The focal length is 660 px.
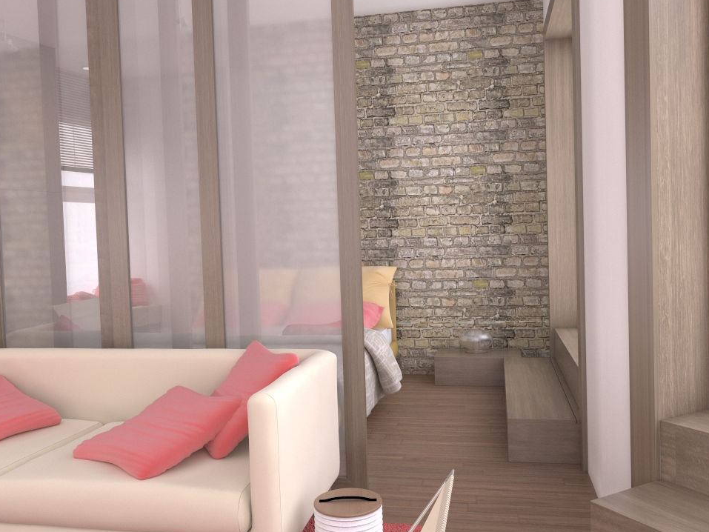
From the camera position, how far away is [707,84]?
2724 millimetres

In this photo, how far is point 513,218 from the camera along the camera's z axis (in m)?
5.70

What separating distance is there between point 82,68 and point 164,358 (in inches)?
63.8

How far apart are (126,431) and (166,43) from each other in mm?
1930

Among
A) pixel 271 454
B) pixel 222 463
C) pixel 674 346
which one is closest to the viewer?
pixel 271 454

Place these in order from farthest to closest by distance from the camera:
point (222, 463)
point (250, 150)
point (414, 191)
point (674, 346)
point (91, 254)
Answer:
point (414, 191) → point (91, 254) → point (250, 150) → point (674, 346) → point (222, 463)

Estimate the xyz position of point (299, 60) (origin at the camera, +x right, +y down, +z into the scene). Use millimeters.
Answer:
(-261, -979, 3125)

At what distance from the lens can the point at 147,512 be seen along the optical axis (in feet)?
7.26

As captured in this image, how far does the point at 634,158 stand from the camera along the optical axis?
2.64 meters

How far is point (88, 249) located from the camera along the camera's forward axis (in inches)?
138

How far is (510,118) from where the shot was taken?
5.66 meters

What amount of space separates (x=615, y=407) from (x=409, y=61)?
391 centimetres

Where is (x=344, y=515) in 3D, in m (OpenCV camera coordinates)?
(-0.03, 0.82, 2.17)

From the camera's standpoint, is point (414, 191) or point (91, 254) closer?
point (91, 254)

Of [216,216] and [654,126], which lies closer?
[654,126]

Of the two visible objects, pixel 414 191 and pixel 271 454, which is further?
pixel 414 191

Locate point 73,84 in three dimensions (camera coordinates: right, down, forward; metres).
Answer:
(-1.48, -0.96, 3.48)

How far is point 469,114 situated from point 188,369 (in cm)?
369

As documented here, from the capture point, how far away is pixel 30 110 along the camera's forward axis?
140 inches

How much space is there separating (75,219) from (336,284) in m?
1.49

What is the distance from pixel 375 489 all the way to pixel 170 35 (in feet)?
8.17

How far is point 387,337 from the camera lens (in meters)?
5.63

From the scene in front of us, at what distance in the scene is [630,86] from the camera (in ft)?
8.65
